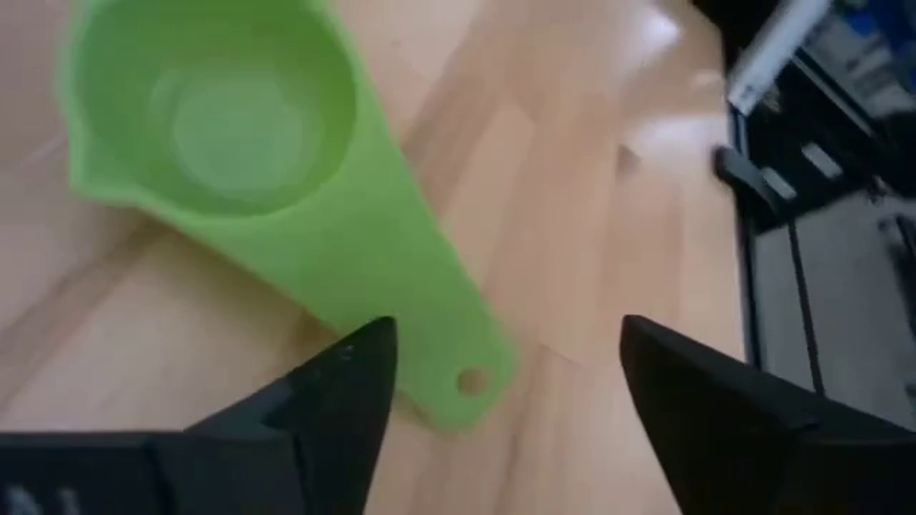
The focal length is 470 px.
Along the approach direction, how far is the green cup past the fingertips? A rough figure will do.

The green cup lies ahead of the gripper tips, along the gripper axis, by 1 in.

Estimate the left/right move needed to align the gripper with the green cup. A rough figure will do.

The horizontal offset in the image from the tool tip to the green cup is 3 in to the left.

